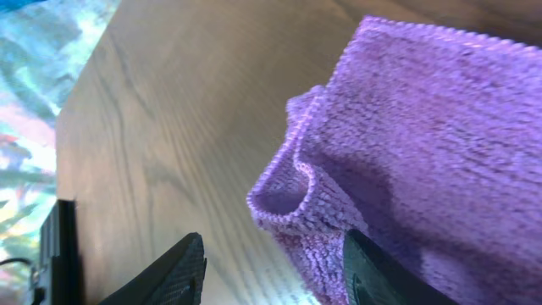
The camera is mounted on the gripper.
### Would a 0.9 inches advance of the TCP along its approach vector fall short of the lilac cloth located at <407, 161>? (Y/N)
N.

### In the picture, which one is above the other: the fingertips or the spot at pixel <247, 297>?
The fingertips.

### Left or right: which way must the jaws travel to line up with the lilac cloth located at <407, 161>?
Right.

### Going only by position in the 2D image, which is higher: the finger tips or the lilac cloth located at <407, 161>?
The lilac cloth located at <407, 161>.

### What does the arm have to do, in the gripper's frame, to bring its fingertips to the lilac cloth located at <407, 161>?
1.8 inches right, 1.2 inches up and 0.4 inches forward.

